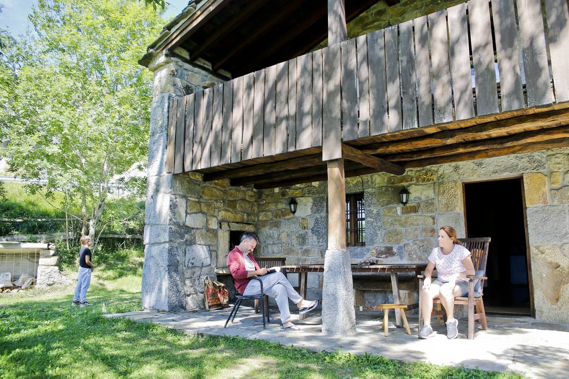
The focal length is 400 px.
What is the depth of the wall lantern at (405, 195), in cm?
603.5
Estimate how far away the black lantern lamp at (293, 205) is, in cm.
725.4
